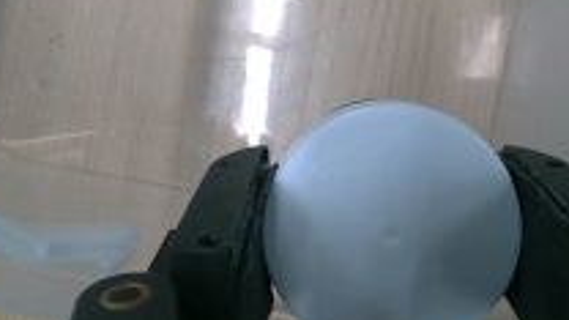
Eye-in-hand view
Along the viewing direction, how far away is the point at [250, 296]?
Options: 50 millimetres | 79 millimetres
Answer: 79 millimetres
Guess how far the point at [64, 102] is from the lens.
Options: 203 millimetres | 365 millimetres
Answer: 203 millimetres
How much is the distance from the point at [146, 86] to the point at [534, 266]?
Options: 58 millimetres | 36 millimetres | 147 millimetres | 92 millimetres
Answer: 147 millimetres
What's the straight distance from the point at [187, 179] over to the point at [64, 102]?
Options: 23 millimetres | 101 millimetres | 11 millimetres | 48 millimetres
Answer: 48 millimetres
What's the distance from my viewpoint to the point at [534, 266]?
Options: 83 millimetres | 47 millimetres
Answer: 83 millimetres
